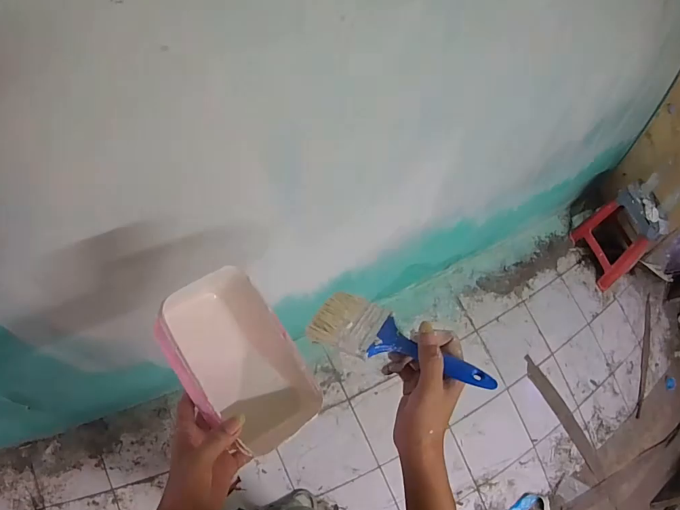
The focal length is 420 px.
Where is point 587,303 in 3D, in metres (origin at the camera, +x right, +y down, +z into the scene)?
(1.241, 0.205, 1.785)

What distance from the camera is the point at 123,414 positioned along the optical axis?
125.7 centimetres

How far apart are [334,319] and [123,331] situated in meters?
0.605

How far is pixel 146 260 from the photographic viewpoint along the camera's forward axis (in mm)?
640

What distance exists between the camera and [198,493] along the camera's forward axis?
31.8 centimetres

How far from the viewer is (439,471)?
1.239 feet

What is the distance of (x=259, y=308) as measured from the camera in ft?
1.425

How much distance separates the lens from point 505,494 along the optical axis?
1.326 metres

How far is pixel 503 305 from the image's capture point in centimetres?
170.7

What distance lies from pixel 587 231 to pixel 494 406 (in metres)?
1.006

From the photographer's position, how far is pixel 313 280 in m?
1.048

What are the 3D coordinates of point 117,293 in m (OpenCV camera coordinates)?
(-0.402, 0.070, 0.682)

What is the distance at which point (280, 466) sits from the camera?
4.154 feet

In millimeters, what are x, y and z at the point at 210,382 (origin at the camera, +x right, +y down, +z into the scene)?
(-142, 144, 438)
